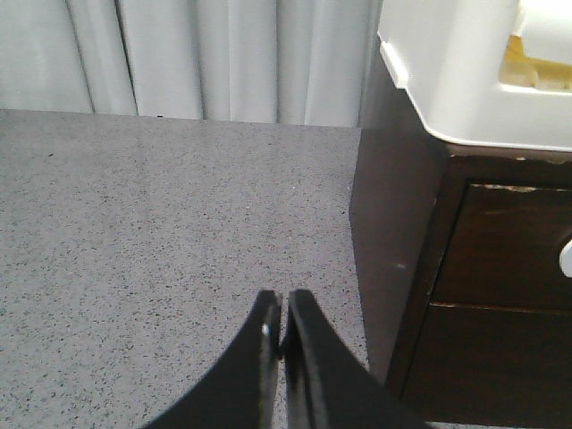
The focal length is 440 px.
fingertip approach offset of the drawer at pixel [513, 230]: 10.3 cm
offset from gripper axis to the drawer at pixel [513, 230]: 11.5 cm right; 2.1 cm down
